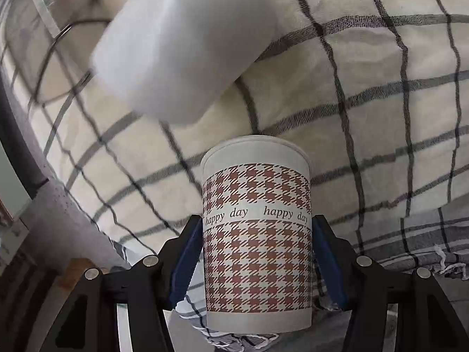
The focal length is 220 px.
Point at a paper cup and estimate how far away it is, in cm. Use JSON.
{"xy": [256, 179], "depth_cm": 10.1}
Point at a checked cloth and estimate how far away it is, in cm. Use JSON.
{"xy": [392, 68], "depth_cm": 11.0}
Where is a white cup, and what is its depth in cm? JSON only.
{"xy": [198, 21], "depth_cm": 5.7}
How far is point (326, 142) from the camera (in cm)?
14.1
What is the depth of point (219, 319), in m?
0.076
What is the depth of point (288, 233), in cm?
9.1
